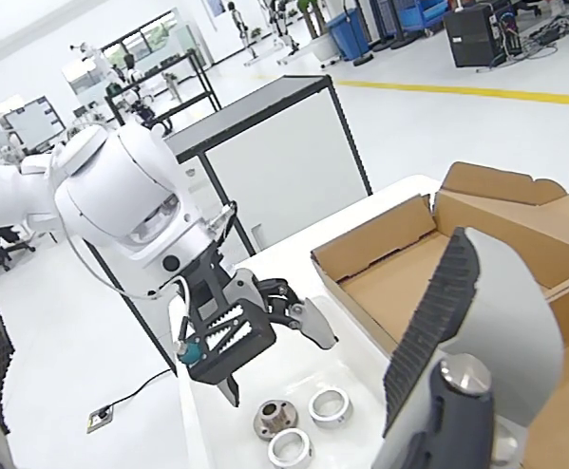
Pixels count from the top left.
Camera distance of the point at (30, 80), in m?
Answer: 6.00 m
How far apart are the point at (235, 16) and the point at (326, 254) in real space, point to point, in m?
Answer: 6.29 m
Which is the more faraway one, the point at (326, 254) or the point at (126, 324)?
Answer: the point at (126, 324)
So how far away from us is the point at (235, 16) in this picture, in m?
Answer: 6.22 m
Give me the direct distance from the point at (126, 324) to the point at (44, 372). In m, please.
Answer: 0.56 m
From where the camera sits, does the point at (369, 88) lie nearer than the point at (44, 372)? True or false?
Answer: false
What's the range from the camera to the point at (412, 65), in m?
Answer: 4.53 m
